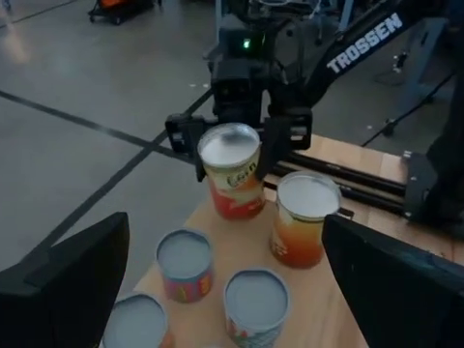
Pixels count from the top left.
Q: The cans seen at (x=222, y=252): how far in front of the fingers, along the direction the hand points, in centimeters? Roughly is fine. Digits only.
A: 24
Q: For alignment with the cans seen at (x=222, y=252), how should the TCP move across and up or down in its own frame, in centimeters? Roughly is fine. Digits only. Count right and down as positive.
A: [1, 17]
